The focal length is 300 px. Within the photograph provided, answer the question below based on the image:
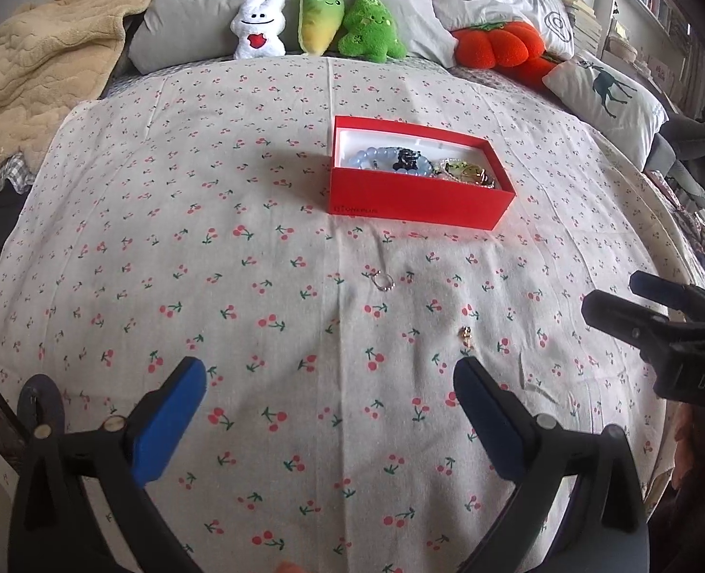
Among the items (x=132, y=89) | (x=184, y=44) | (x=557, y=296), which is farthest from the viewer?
(x=184, y=44)

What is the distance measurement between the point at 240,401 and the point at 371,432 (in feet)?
0.278

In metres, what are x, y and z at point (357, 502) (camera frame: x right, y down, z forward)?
(0.006, 0.126, 0.140)

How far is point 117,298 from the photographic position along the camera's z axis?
0.190 meters

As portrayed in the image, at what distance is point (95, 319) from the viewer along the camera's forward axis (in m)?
0.178

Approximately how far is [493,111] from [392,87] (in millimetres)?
199

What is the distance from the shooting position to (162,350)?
176 millimetres

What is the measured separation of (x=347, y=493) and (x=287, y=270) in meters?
0.165

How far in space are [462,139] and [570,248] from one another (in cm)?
18.3

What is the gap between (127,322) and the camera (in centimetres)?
18.1

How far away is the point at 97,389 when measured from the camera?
0.150 metres

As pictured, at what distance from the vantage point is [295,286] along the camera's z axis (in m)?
0.219

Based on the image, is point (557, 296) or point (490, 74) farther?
point (490, 74)

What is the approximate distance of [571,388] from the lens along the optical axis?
183 millimetres

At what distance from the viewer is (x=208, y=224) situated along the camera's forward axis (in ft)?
0.781

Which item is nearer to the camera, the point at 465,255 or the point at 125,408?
the point at 125,408

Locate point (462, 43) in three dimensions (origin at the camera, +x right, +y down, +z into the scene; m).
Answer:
(0.346, -0.707, 0.608)

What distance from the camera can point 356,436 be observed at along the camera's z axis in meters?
0.164

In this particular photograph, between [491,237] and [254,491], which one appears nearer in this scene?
[254,491]

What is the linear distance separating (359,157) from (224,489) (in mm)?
286

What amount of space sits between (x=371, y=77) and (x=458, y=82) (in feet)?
0.627

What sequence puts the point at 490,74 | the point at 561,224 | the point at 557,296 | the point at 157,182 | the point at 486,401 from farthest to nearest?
1. the point at 490,74
2. the point at 561,224
3. the point at 157,182
4. the point at 557,296
5. the point at 486,401

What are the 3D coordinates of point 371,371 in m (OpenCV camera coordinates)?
(0.013, 0.057, 0.192)
